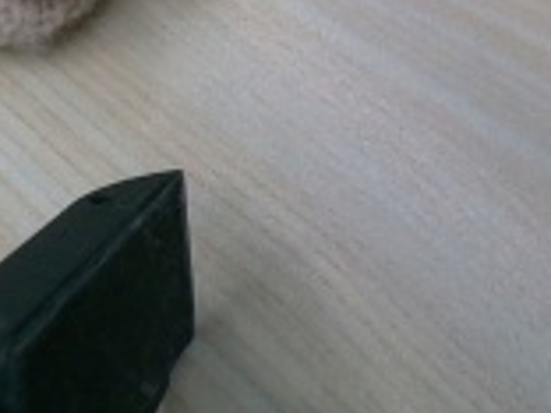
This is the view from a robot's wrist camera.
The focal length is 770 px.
Operator: The surface at [305, 121] or the surface at [58, 298], farther from camera?
Robot: the surface at [305, 121]
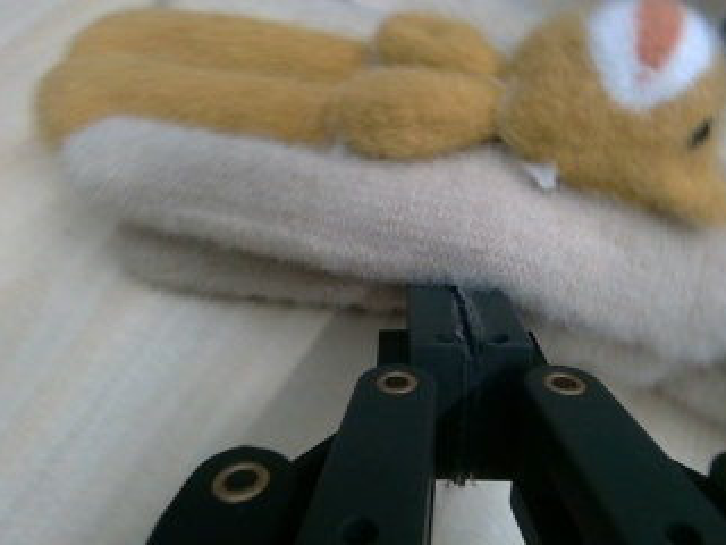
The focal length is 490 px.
Operator: The surface at [697, 484] or the surface at [132, 153], farther from camera?
Robot: the surface at [132, 153]
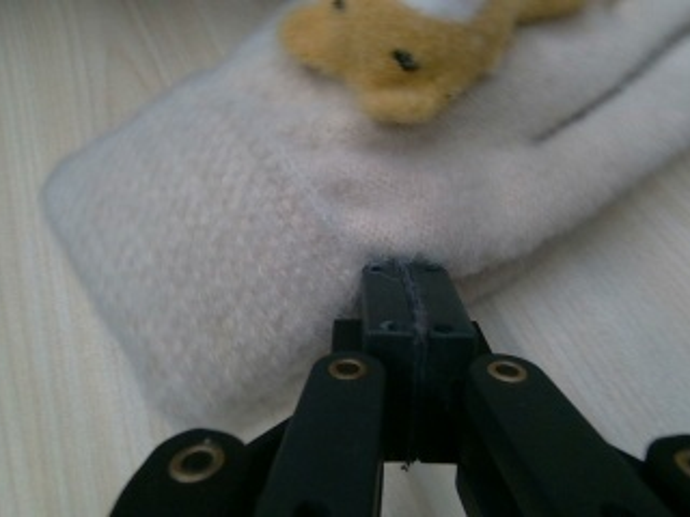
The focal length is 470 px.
Operator: The surface at [484, 126] or the surface at [156, 225], farther from camera?
Robot: the surface at [484, 126]
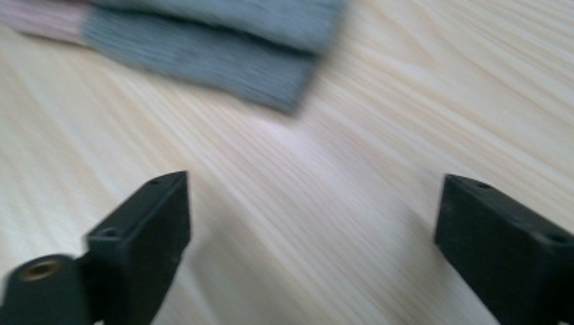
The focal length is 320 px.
Operator: The surface at [173, 30] or the surface at [56, 223], farther from camera?
Robot: the surface at [173, 30]
